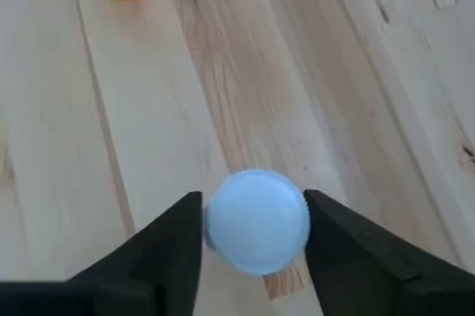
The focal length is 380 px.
The span of the white cap at (258,223) from edge to edge is 2.6 centimetres.
From the viewpoint of this photo, the white cap at (258,223) is 9.3 centimetres away.
